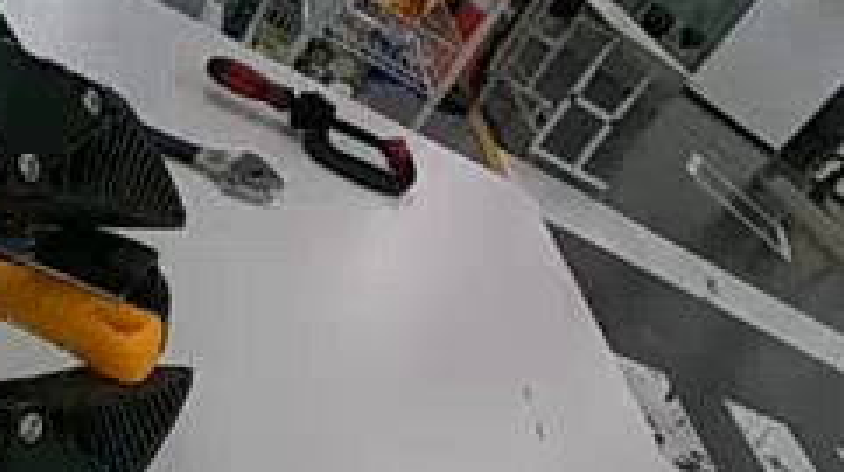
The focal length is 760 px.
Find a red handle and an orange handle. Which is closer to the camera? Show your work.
Red handle: at (239, 78), depth ≈ 63.3 cm
Orange handle: at (110, 333), depth ≈ 17.1 cm
Compare the depths: 17.1 < 63.3
Closer: orange handle
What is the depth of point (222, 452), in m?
0.367
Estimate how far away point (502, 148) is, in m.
3.582
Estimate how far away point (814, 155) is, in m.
7.357
